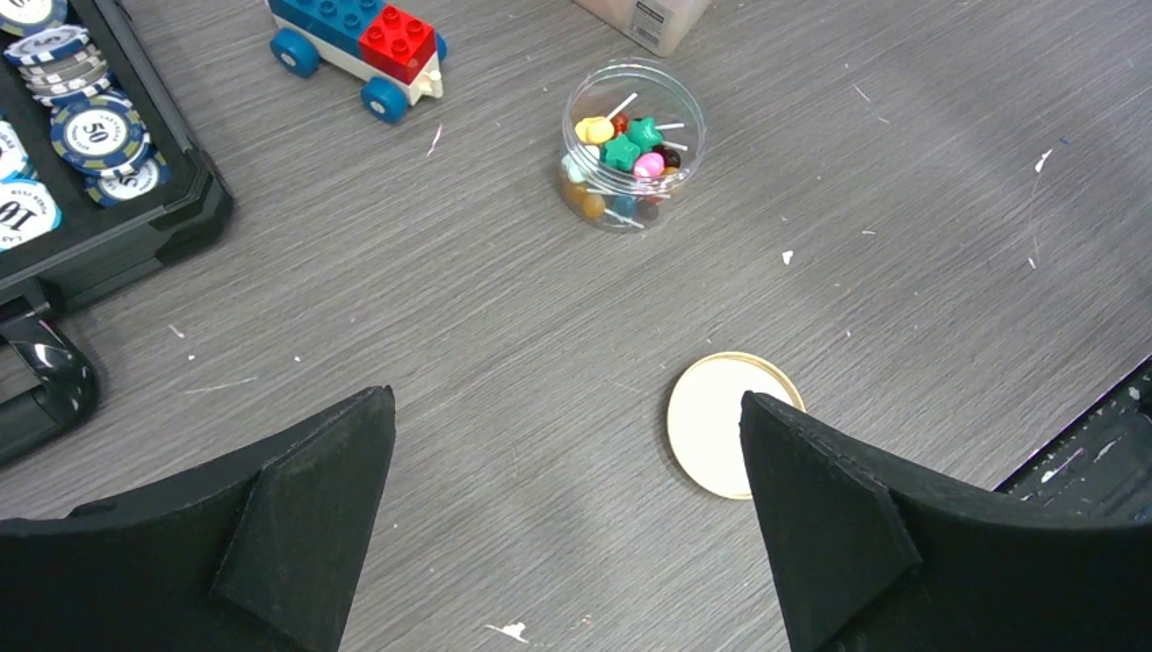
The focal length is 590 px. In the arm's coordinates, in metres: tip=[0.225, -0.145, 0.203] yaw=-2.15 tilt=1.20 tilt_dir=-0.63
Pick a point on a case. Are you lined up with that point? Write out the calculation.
Case: at (117, 243)
Spot straight below the gripper: (527, 468)
Offset right in the image ≈ -0.206 m
Offset up in the image ≈ 0.101 m
Image right, in the arm's axes = (cos(yaw), sin(yaw)) = (cos(-2.15), sin(-2.15)) = (-0.547, -0.837)
Image up, in the arm's axes = (-sin(yaw), cos(yaw)) = (0.837, -0.547)
Move = offset right × image right + offset up × image up = -0.206 × (-0.547, -0.837) + 0.101 × (0.837, -0.547) = (0.197, 0.117) m
Goal = tip + move = (0.225, -0.145) + (0.197, 0.117) = (0.422, -0.028) m
Distance to move = √(0.197² + 0.117²) = 0.229 m
Lined up (within 0.02 m)? 0.229 ≥ 0.02, so no
